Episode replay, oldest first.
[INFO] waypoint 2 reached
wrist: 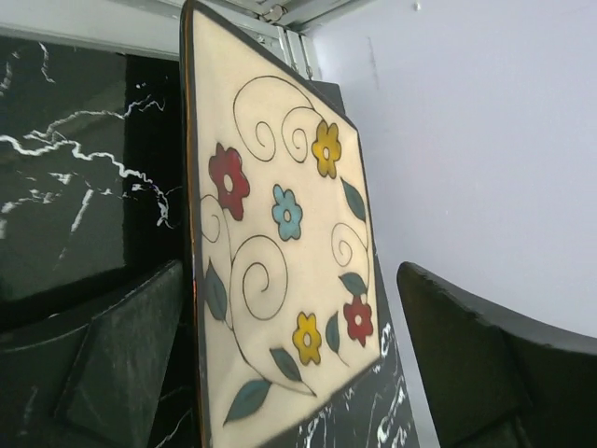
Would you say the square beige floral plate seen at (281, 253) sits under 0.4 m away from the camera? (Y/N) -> Y
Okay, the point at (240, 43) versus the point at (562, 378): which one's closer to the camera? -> the point at (562, 378)
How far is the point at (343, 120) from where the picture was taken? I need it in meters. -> about 0.319 m
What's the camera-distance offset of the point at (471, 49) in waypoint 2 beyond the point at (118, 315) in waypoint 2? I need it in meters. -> about 0.221 m
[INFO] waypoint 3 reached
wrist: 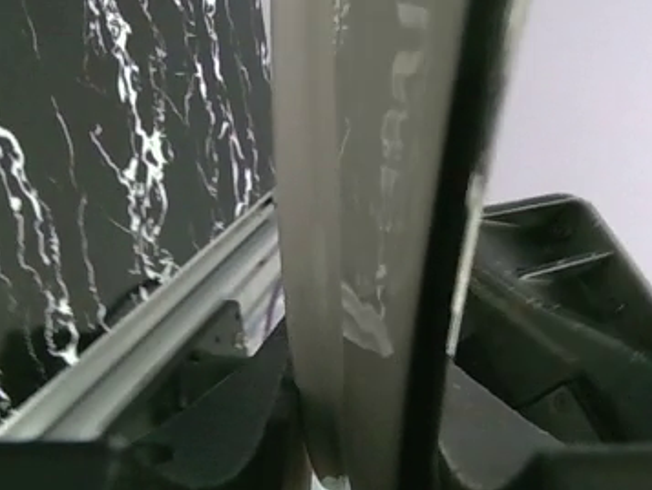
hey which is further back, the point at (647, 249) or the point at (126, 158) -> the point at (647, 249)
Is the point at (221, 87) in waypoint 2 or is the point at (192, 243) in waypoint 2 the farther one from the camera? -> the point at (221, 87) in waypoint 2
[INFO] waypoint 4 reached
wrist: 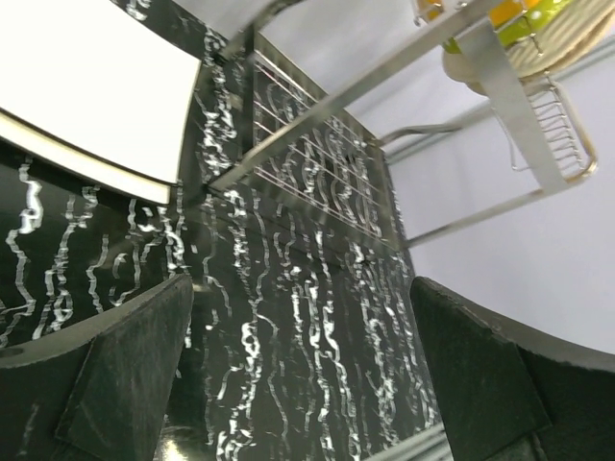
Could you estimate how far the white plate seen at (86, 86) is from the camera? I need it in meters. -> about 0.381 m
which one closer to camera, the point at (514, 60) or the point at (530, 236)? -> the point at (514, 60)
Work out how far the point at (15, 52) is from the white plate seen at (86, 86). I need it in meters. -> about 0.059 m
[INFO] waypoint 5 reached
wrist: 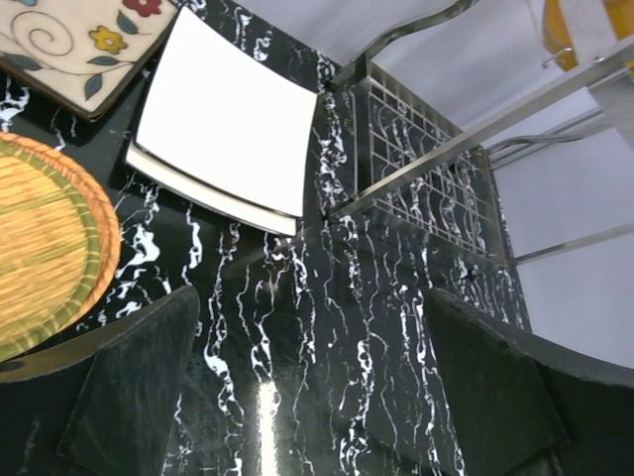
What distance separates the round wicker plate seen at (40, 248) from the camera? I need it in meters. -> about 0.311 m
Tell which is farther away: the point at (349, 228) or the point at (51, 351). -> the point at (349, 228)
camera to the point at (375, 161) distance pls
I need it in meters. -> about 0.676 m
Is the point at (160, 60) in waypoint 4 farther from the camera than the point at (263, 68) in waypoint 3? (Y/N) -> N
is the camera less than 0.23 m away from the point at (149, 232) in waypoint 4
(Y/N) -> N
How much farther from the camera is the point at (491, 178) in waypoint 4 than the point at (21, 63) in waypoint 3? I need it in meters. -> 0.514 m
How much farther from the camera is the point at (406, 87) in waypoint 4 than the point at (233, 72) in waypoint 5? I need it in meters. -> 0.349 m
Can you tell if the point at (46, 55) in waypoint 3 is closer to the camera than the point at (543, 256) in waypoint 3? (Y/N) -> N
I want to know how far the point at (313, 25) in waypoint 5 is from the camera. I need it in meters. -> about 0.637 m
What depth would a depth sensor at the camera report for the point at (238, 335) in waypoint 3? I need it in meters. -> about 0.621 m
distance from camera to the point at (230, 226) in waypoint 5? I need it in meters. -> about 0.461 m
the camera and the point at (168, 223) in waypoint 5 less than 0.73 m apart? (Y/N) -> Y
